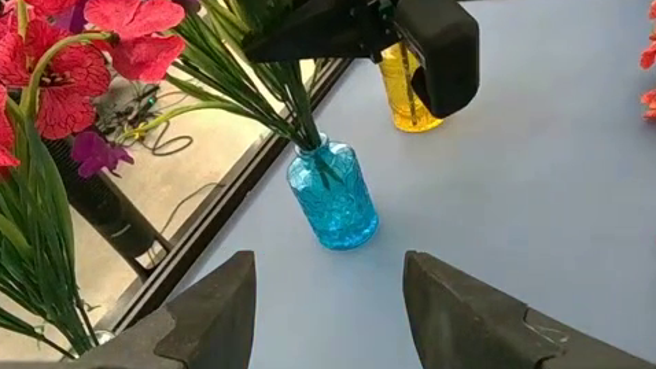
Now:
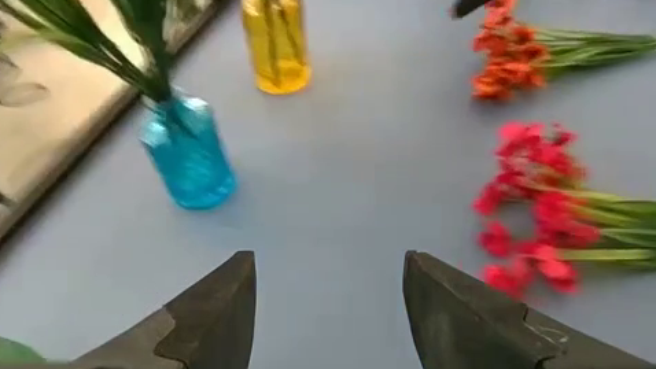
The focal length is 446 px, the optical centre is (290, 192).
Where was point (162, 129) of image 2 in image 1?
[308, 173]
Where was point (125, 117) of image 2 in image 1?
[274, 163]
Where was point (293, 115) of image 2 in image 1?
[433, 152]
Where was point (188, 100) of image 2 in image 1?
[334, 146]
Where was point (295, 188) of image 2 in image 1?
[442, 227]
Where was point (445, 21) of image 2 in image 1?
[604, 38]
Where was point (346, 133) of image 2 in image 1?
[494, 167]
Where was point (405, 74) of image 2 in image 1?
[557, 100]
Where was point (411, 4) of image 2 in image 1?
[557, 25]
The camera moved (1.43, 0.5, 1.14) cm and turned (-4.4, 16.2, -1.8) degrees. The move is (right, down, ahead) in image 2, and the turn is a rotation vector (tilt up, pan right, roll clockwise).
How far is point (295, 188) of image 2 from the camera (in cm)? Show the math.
Same point in image 1: (442, 227)
Lens distortion: small
Corrected for the turn = (442, 227) rotated by (4.4, -16.2, 1.8) degrees = (310, 194)
Parallax in x = 310 - 295 = 15 px
Pixels from centre = 310 - 290 = 20 px
Depth = (focal length * move right - pixels from centre * move ahead) / parallax = (446 * 1.43 - 20 * 1.14) / 15 = (637.78 - 22.8) / 15 = 614.98 / 15 = 41.0 cm
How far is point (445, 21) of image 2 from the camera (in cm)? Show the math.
Same point in image 1: (604, 38)
Lens distortion: small
Corrected for the turn = (604, 38) rotated by (4.4, -16.2, 1.8) degrees = (453, 30)
Parallax in y = 30 - 21 = 9 px, too small to triangulate
Depth by eye ≈ 53.8 cm
